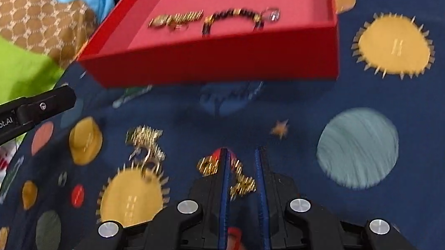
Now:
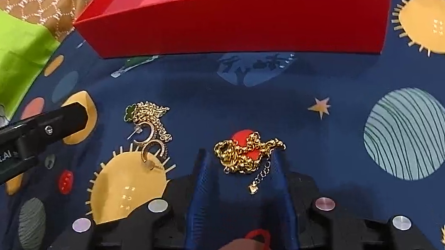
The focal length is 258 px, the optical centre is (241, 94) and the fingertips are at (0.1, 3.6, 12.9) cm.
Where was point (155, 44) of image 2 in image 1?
[149, 78]
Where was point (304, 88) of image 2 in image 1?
[268, 113]
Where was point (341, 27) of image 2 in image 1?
[298, 61]
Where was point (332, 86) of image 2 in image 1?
[292, 110]
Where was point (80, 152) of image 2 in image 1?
[89, 171]
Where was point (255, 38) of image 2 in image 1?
[229, 72]
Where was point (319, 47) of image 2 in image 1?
[282, 77]
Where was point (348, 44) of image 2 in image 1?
[306, 73]
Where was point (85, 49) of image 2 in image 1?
[88, 79]
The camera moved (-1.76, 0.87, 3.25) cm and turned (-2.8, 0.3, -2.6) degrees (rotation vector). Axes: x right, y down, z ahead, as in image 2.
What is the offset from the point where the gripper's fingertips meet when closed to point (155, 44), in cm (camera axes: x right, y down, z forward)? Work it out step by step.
In image 1: (149, 78)
Lens distortion: small
Corrected for the turn = (149, 78) rotated by (2.8, -0.3, 2.6) degrees = (148, 61)
Disparity in y = 61 - 44 = 17 px
Pixels from centre = 61 - 94 = -33 px
Depth = (focal length * move down - pixels from centre * move ahead) / disparity = (258 * 0.87 - (-33) * 3.25) / 17 = (224.46 - (-107.25)) / 17 = 331.71 / 17 = 19.5 cm
Right of the camera ≈ -6.9 cm
Down from the camera ≈ -3.9 cm
From the fingertips = (right, down, depth) - fingertips = (-6.9, -3.9, 19.5) - (0.1, 3.6, 12.9) = (-7.0, -7.5, 6.6) cm
Between the fingers? no
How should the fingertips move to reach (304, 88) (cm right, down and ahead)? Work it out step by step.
In image 1: (268, 113)
Lens distortion: small
Corrected for the turn = (268, 113) rotated by (2.8, -0.3, 2.6) degrees = (266, 102)
Disparity in x = 266 - 304 = -38 px
Pixels from centre = 266 - 241 = 25 px
Depth = (focal length * move right - pixels from centre * move ahead) / disparity = (258 * (-1.76) - 25 * 3.25) / (-38) = (-454.08 - 81.25) / (-38) = -535.33 / (-38) = 14.1 cm
Right of the camera = (x - centre x) * depth / focal length = (304 - 241) * 14.1 / 258 = 3.4 cm
Down from the camera = (y - centre y) * depth / focal length = (88 - 94) * 14.1 / 258 = -0.3 cm
From the fingertips = (right, down, depth) - fingertips = (3.4, -0.3, 14.1) - (0.1, 3.6, 12.9) = (3.3, -3.9, 1.2) cm
Between the fingers? no
